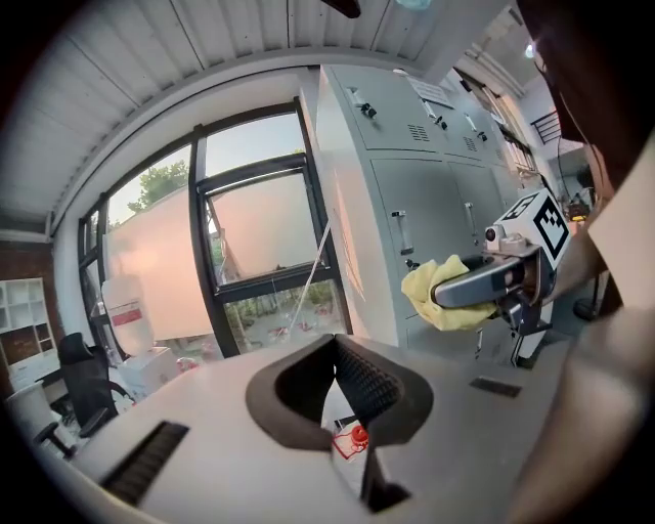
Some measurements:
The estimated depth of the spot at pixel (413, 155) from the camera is 37.1 cm.
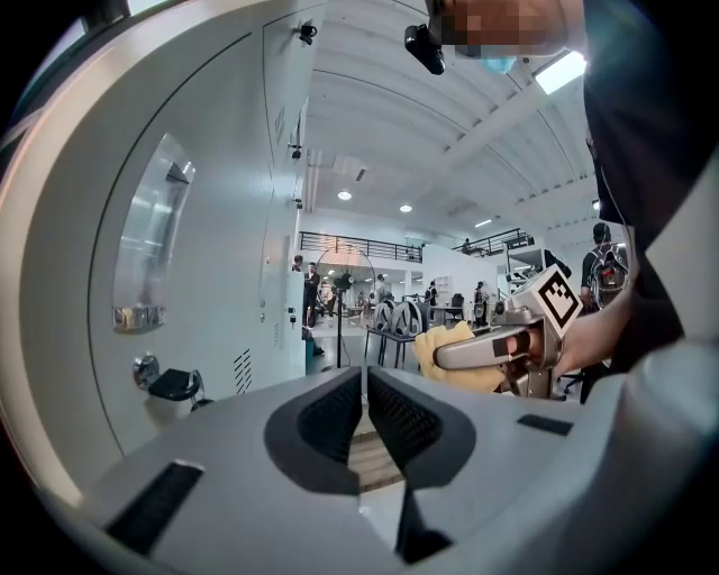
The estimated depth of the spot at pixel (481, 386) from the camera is 15.1 cm.
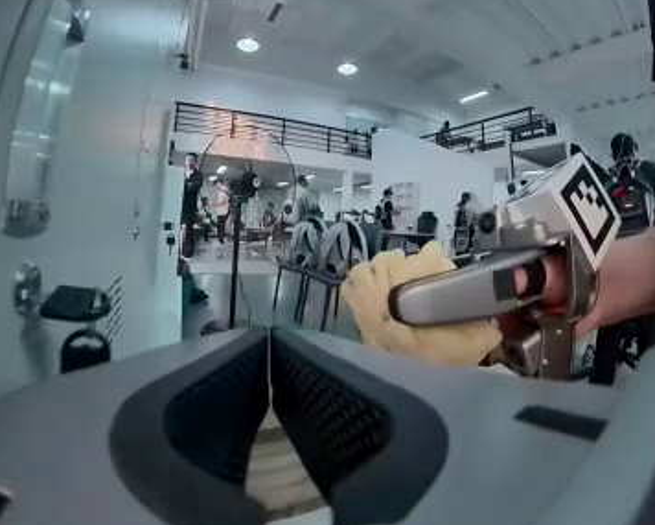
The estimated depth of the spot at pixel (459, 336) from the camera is 18.0 cm.
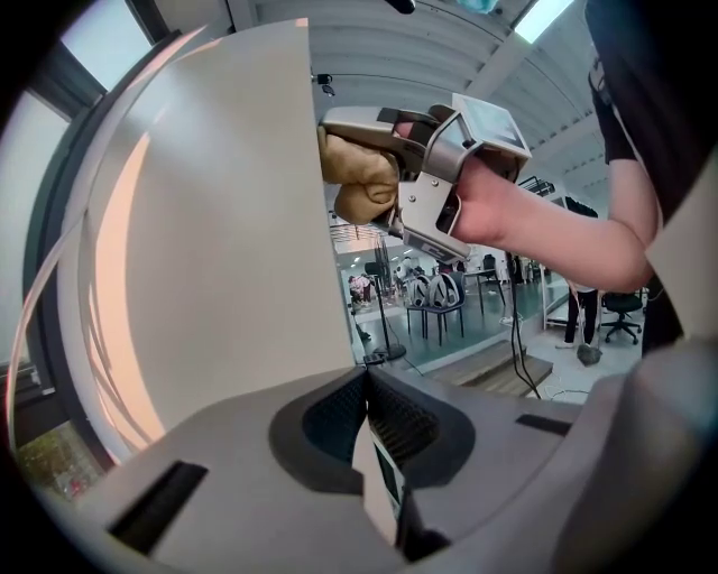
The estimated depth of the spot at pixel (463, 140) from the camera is 9.2 cm.
